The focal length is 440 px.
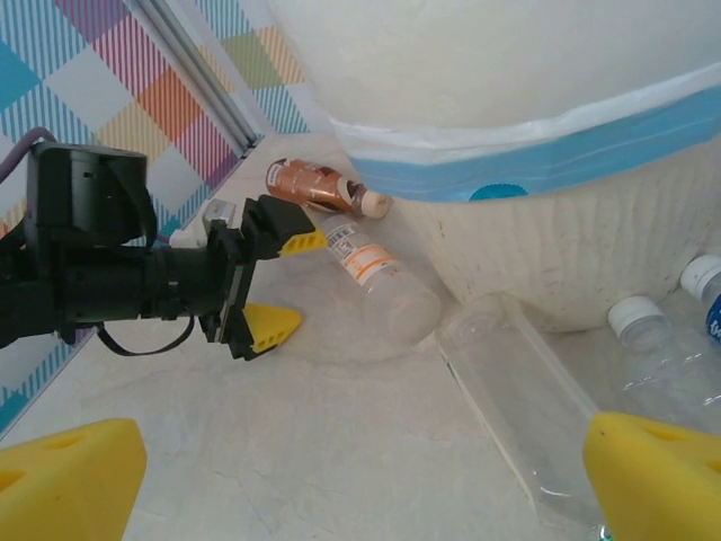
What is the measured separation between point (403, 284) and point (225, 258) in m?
0.142

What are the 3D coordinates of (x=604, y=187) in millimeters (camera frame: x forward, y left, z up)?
(217, -123, 42)

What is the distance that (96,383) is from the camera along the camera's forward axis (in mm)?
537

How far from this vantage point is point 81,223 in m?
0.281

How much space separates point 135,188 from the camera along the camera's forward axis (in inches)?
11.62

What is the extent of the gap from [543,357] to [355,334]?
0.167m

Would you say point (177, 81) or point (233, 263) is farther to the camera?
point (177, 81)

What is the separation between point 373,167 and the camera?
0.249 meters

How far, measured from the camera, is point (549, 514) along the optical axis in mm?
267

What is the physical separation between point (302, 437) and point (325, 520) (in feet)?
0.228

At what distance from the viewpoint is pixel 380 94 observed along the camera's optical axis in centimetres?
20.2

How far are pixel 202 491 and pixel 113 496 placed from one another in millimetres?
342

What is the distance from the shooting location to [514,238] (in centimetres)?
25.9

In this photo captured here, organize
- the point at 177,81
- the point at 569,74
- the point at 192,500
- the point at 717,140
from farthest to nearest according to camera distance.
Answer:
the point at 177,81
the point at 192,500
the point at 717,140
the point at 569,74

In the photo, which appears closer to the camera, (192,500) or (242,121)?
(192,500)

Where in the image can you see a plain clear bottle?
[513, 395]

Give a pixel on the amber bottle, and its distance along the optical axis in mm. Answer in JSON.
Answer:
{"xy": [318, 184], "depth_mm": 520}

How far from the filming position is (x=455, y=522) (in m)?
0.286

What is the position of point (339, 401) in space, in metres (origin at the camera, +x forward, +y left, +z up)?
(0.379, 0.013, -0.111)
